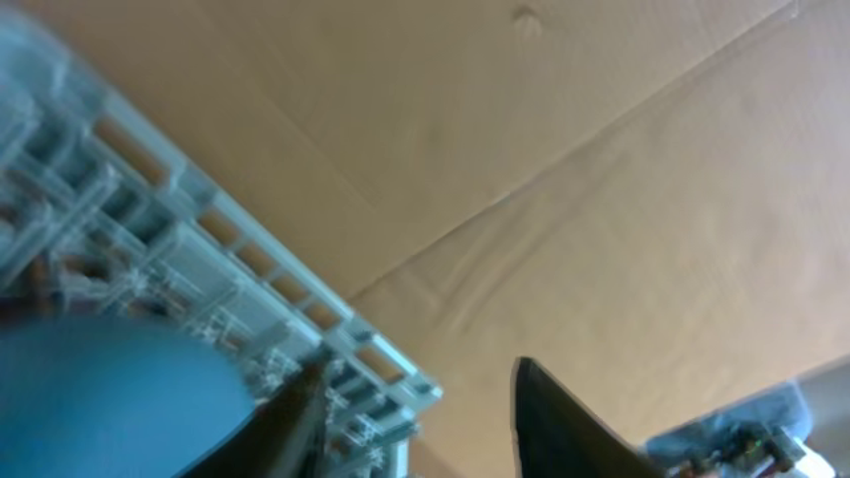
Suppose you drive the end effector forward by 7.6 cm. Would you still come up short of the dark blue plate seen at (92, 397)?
no
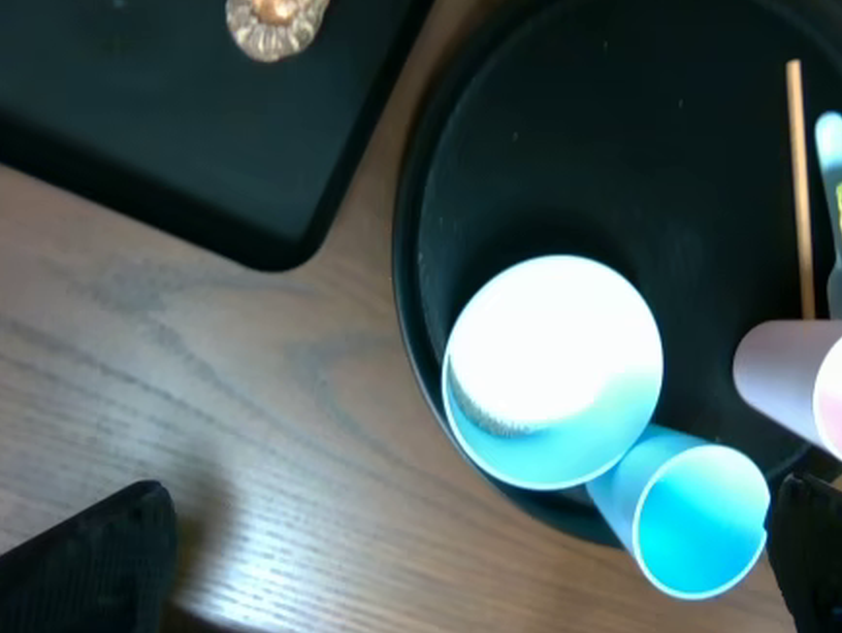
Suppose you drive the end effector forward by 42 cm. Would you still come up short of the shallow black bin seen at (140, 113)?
no
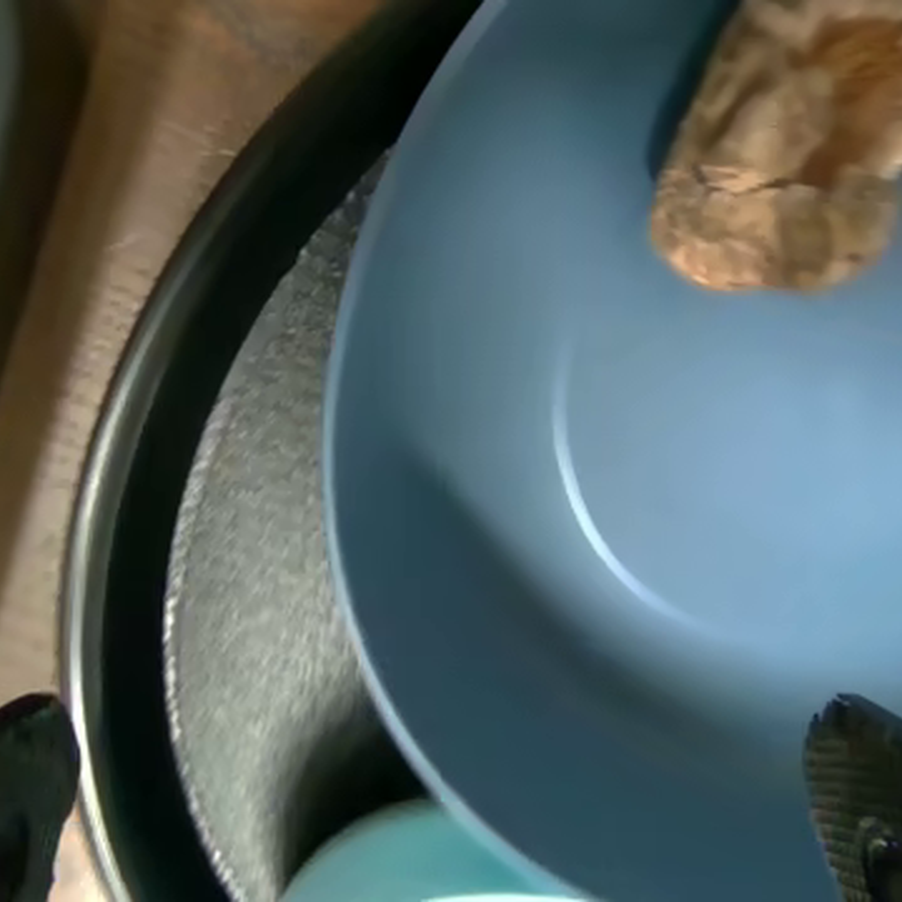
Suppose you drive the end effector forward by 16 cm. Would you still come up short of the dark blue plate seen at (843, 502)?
no
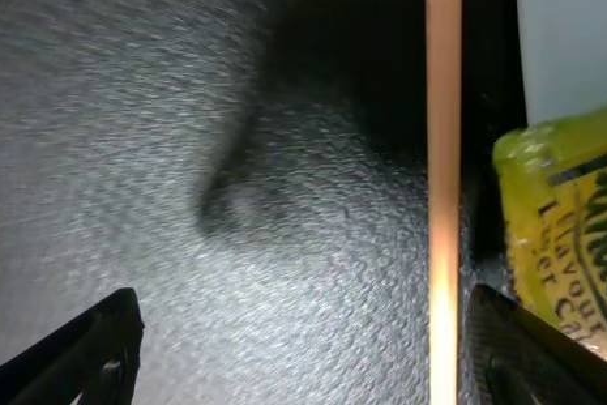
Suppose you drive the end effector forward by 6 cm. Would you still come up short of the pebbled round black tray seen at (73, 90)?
no
